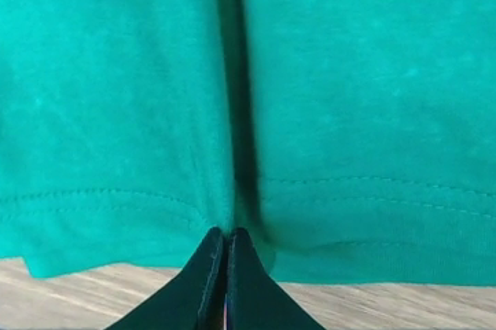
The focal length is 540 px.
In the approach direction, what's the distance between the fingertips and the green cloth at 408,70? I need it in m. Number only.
0.023

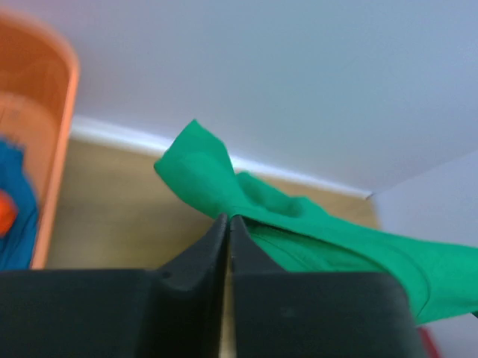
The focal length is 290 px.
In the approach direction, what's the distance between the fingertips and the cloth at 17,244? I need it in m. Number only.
0.092

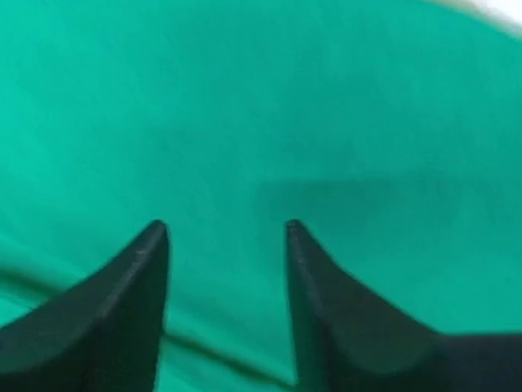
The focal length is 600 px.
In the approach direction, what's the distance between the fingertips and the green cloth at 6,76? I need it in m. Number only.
0.075

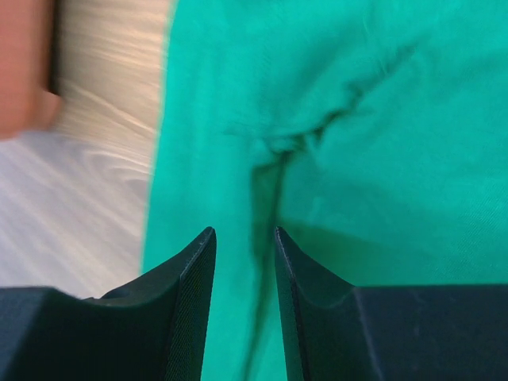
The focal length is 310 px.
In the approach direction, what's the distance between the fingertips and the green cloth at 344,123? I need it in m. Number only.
0.035

